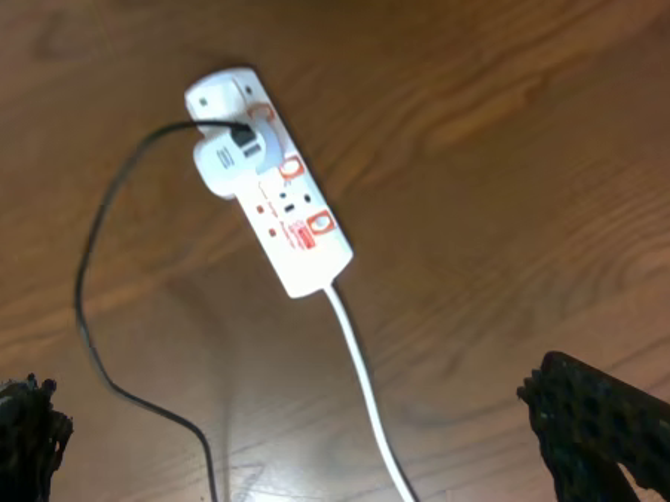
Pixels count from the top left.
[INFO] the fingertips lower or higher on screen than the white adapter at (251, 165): lower
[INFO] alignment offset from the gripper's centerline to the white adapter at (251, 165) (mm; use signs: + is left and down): [20, 39]
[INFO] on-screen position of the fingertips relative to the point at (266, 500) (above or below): above
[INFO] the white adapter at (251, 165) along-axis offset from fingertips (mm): 297
